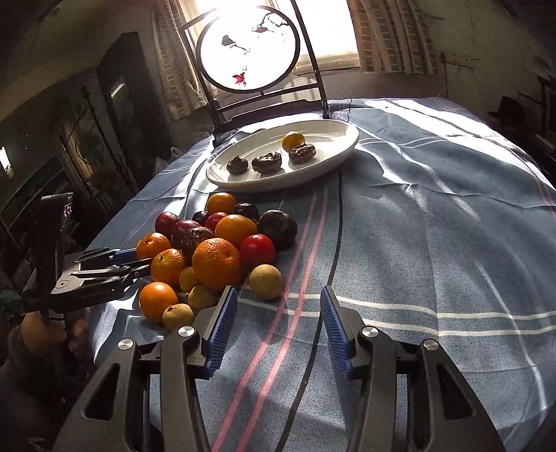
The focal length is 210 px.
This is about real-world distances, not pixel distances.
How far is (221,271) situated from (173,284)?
0.060m

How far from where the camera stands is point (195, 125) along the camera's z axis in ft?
4.376

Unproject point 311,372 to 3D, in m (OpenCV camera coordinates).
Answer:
(0.018, 0.076, 0.102)

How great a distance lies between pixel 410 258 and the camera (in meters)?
0.142

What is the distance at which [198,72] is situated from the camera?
1.590ft

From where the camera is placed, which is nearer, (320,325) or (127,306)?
(320,325)

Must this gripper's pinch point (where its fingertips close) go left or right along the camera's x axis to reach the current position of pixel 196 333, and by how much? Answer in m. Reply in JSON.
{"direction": "left", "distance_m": 0.033}

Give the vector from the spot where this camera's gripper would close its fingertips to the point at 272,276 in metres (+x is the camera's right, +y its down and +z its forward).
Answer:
(-0.006, -0.008, 0.023)

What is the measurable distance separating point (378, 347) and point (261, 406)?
0.075 m

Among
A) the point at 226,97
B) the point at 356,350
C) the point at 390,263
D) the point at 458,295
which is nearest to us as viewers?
the point at 356,350

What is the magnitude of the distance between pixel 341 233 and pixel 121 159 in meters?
2.319

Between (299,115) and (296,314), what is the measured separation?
2.171 ft

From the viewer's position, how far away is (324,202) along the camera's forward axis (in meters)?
0.231

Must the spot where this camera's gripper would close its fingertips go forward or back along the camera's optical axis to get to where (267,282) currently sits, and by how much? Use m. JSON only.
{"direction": "forward", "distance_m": 0.021}

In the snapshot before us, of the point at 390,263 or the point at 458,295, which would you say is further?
the point at 390,263

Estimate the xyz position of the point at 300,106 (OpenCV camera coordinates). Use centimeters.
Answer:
(5.9, -37.0, 52.8)

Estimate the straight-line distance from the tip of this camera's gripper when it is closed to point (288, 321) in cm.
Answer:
2.3

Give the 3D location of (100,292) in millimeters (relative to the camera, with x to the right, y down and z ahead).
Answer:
(-161, 50, 137)

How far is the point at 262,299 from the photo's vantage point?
15.9 centimetres

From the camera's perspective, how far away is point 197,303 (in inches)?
6.03

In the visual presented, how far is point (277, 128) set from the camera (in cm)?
42.1

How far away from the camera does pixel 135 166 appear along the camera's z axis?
164.2cm

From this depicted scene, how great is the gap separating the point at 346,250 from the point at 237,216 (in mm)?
104

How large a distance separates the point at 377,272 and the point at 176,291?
17.6cm

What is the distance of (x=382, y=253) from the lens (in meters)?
0.154

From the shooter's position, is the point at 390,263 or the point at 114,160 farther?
the point at 114,160

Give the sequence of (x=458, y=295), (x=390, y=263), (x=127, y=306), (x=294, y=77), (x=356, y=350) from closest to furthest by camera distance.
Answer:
(x=356, y=350)
(x=458, y=295)
(x=390, y=263)
(x=127, y=306)
(x=294, y=77)
